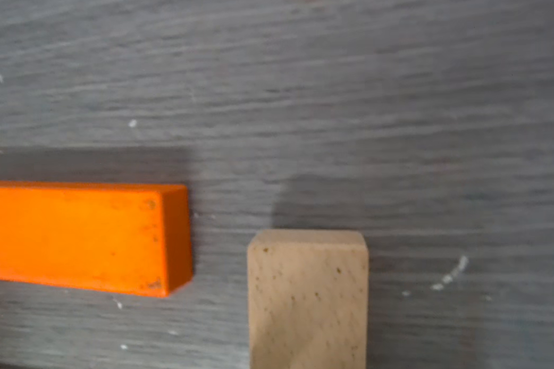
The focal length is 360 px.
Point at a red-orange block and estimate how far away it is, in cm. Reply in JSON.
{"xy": [59, 234], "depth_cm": 10.7}
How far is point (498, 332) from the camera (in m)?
0.093
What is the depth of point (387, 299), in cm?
9.9
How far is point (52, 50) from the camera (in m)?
0.115
